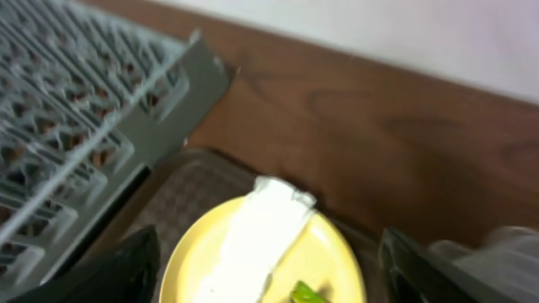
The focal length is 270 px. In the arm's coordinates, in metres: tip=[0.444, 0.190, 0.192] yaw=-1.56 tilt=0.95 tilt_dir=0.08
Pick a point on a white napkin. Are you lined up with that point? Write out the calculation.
White napkin: at (258, 236)
Where the gripper would land if lowered straight down: (286, 285)
Gap right in the picture ≈ -0.026 m
Gap up in the picture ≈ 0.043 m
Picture right, in the arm's axes = (cos(yaw), sin(yaw)) = (cos(-1.56), sin(-1.56)) = (0.011, -1.000)
Picture up, in the arm's axes = (-sin(yaw), cos(yaw)) = (1.000, 0.011)
Move = gap right × picture right + gap up × picture up = -0.026 × (0.011, -1.000) + 0.043 × (1.000, 0.011) = (0.043, 0.026) m
New position = tip + move = (0.444, 0.190) + (0.043, 0.026) = (0.487, 0.216) m
Length of the move = √(0.043² + 0.026²) = 0.050 m
Lined up (within 0.02 m)? 0.050 ≥ 0.02, so no
